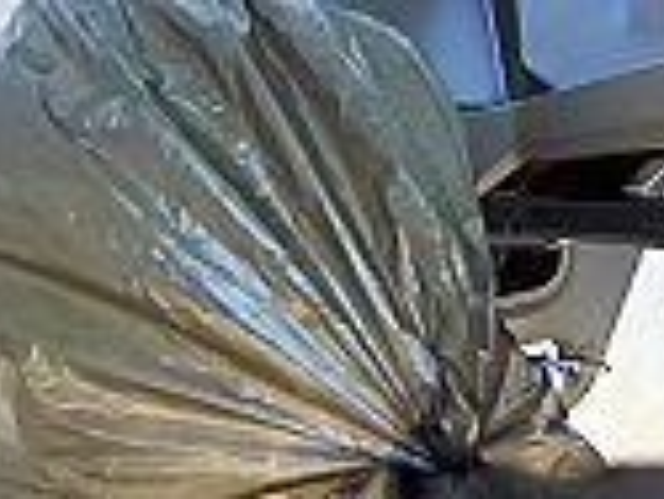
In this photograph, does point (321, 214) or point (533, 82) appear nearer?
point (321, 214)

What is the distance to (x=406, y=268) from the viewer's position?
128 millimetres

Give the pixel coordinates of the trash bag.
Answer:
(204, 252)

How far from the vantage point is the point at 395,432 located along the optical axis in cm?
11.4

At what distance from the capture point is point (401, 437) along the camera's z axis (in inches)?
4.46

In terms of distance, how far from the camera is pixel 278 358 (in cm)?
12.0

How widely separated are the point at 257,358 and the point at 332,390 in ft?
0.067

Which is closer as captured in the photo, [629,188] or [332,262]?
[332,262]

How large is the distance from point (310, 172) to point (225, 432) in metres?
0.072

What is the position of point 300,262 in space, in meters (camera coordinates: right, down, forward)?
(-0.008, 0.003, 0.127)

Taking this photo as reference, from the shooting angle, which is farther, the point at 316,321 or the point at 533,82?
the point at 533,82

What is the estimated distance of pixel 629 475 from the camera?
80 mm

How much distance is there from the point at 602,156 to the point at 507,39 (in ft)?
1.115

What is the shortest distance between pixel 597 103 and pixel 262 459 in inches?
8.00

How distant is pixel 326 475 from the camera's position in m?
0.113

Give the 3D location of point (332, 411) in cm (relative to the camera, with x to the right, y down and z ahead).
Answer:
(0.0, 3.9, 11.5)

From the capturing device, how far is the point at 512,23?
1.676 ft

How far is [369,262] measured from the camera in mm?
128
